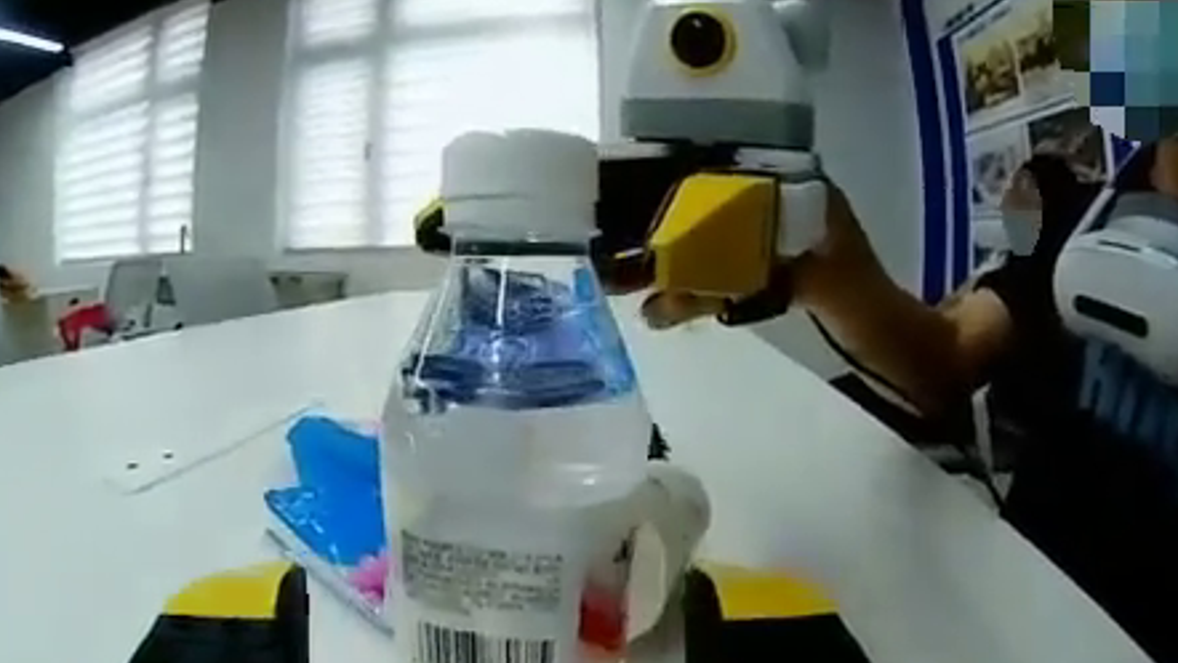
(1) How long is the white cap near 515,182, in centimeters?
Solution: 3 cm.
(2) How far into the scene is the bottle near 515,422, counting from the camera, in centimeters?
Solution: 9 cm.
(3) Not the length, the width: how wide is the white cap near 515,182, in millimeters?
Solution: 19 mm.
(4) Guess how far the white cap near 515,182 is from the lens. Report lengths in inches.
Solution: 4 in.
